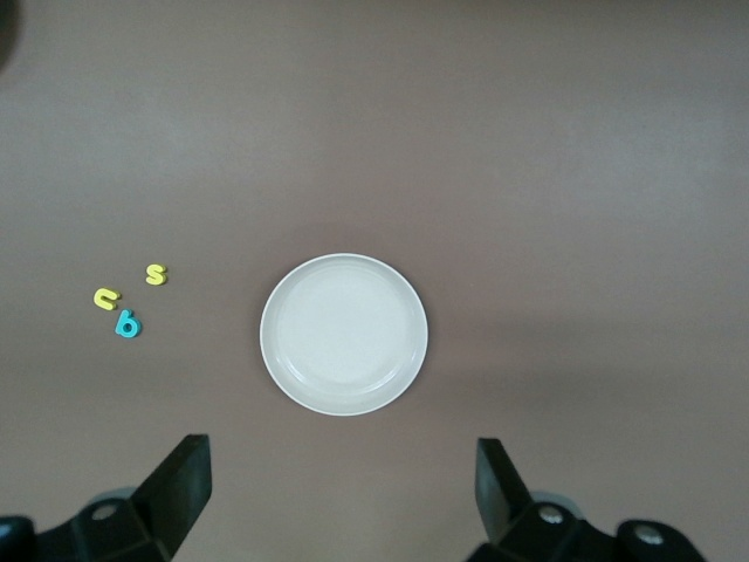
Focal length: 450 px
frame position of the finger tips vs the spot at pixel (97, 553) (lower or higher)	higher
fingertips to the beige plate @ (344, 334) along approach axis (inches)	15.4
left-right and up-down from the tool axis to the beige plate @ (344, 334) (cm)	left by 2.6, then down by 4.9
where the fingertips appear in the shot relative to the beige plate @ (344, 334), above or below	below
